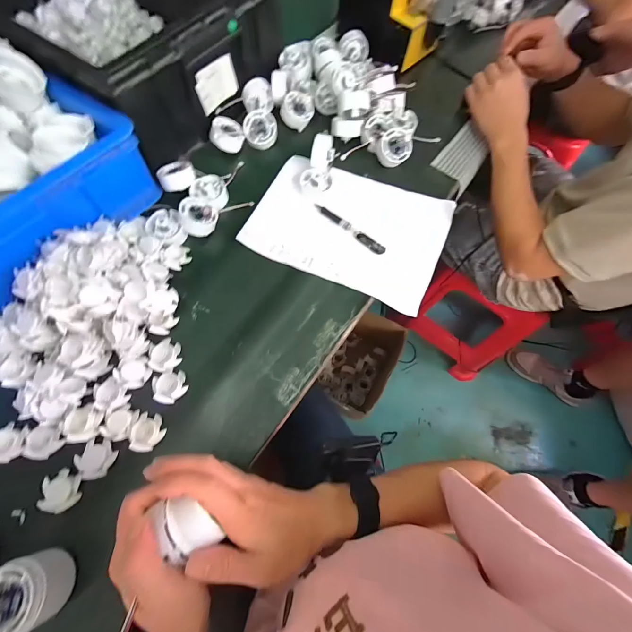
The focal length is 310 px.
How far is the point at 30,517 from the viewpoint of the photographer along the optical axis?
0.34 m

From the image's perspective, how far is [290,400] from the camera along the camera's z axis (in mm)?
388

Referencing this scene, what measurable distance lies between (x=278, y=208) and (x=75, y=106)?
0.31 m

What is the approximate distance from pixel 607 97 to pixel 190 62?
2.504 ft

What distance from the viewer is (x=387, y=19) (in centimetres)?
58.1

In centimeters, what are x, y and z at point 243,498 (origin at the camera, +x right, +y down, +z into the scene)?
(-5.8, 14.6, 24.7)

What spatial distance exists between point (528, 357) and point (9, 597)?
133.0 centimetres

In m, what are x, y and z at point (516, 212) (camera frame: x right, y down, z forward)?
(0.335, -0.173, 0.513)

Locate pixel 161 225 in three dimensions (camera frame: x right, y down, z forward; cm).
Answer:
(-22.9, -13.4, 45.8)

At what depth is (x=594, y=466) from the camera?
1.04 metres

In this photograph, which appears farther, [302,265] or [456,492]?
[302,265]

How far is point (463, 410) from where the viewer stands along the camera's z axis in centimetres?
110.8

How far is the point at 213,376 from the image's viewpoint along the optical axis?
40.3cm

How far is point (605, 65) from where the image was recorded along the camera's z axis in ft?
1.97

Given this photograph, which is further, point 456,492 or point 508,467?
point 508,467

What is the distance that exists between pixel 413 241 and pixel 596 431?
3.667 ft

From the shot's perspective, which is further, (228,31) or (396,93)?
(396,93)

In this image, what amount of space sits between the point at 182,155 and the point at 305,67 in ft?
0.92

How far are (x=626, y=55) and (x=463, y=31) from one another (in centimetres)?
32.8

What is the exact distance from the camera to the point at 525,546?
0.651 ft

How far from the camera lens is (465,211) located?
678mm

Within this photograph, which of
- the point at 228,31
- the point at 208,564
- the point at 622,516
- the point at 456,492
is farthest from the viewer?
the point at 622,516

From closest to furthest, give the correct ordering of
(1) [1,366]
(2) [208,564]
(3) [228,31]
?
(2) [208,564] → (1) [1,366] → (3) [228,31]
